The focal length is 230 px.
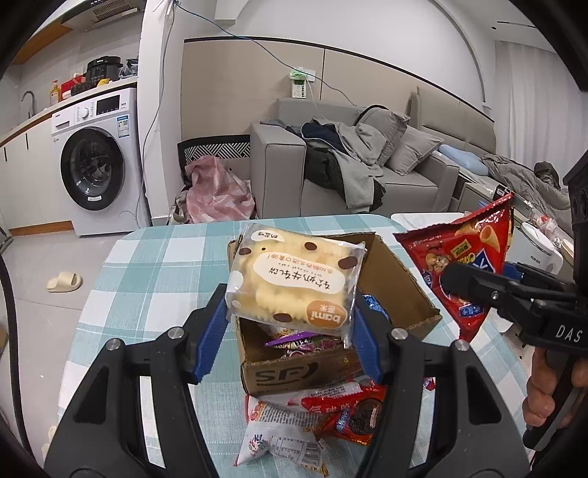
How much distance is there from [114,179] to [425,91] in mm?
3267

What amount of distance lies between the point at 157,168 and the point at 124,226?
1.860 ft

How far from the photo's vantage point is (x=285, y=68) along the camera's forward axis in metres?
1.809

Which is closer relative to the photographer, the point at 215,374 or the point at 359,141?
the point at 215,374

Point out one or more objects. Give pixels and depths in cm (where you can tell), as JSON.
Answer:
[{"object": "red bag", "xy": [467, 258]}, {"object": "open cardboard box", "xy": [400, 294], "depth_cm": 29.5}, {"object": "white snack packet", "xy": [279, 437]}, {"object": "clear-wrapped yellow cake packet", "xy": [294, 283]}, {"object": "teal checked cloth", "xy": [154, 272], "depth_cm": 42.5}]

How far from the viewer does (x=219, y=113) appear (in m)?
1.953

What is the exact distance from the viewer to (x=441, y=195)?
1.711 meters

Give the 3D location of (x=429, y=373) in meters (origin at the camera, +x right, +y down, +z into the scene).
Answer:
(0.054, 0.054, 0.061)

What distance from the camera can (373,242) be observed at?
0.362m

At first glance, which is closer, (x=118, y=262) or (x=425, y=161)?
(x=118, y=262)

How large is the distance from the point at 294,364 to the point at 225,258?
0.340 meters

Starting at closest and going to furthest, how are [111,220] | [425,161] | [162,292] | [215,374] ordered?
1. [215,374]
2. [162,292]
3. [111,220]
4. [425,161]

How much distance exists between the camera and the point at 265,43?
1.608 metres

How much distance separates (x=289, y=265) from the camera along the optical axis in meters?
0.128

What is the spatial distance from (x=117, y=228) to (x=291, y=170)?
143.7 centimetres

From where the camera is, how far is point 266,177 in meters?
1.304

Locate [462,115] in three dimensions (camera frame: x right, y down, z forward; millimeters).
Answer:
(2497, -1652, 2189)

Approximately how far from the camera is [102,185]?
4.076 feet
